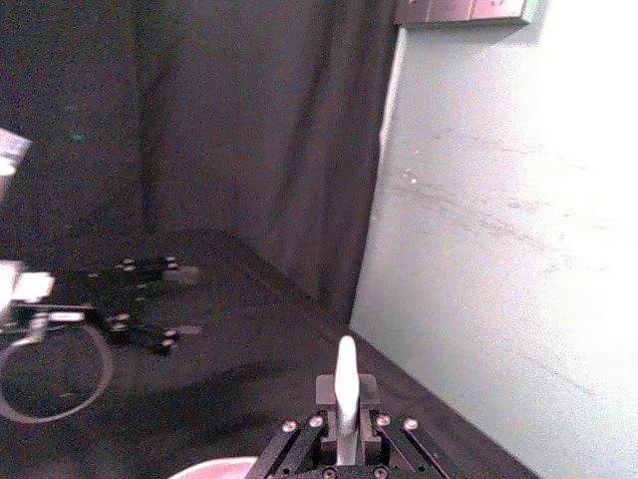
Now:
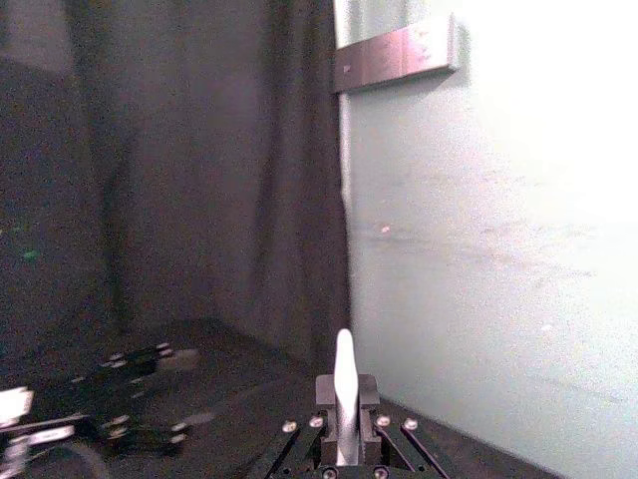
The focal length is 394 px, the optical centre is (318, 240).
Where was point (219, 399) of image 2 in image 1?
[218, 308]
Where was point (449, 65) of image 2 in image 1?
[521, 16]
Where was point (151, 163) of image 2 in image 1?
[193, 69]
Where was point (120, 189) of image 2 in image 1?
[160, 91]
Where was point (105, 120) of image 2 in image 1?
[153, 17]
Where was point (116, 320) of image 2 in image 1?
[143, 216]
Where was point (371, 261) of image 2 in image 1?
[393, 209]
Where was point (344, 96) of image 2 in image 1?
[403, 30]
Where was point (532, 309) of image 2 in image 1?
[536, 291]
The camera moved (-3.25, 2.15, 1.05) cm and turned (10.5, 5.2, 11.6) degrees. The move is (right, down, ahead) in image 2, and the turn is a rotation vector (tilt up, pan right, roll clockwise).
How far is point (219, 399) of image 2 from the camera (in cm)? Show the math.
In image 1: (218, 308)
Lens distortion: small
Corrected for the turn = (218, 308) rotated by (-10.5, -5.2, -11.6) degrees = (197, 413)
Shift in x = 197 - 219 = -22 px
Pixels from centre = 197 - 318 = -121 px
Depth = (focal length · move right - pixels from centre · move ahead) / shift = (394 · (-3.25) - (-121) · 1.05) / (-22) = (-1280.5 - (-127.05)) / (-22) = -1153.45 / (-22) = 52.4 cm
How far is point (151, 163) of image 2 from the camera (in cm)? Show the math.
In image 1: (193, 69)
Lens distortion: small
Corrected for the turn = (193, 69) rotated by (-10.5, -5.2, -11.6) degrees = (136, 175)
Shift in x = 136 - 151 = -15 px
Pixels from centre = 136 - 318 = -182 px
Depth = (focal length · move right - pixels from centre · move ahead) / shift = (394 · (-3.25) - (-182) · 1.05) / (-15) = (-1280.5 - (-191.1)) / (-15) = -1089.4 / (-15) = 72.6 cm
